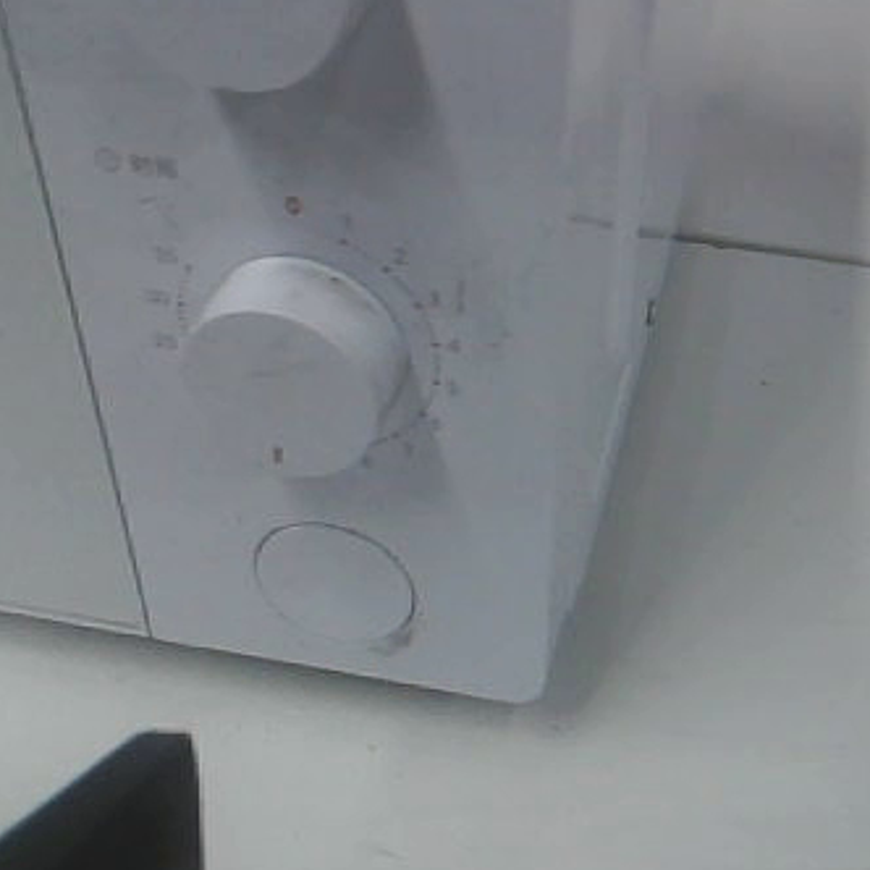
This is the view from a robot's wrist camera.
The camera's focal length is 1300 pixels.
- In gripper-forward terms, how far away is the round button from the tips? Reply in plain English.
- 15.6 centimetres.
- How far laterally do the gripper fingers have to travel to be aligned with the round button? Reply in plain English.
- That's 4.9 centimetres left.
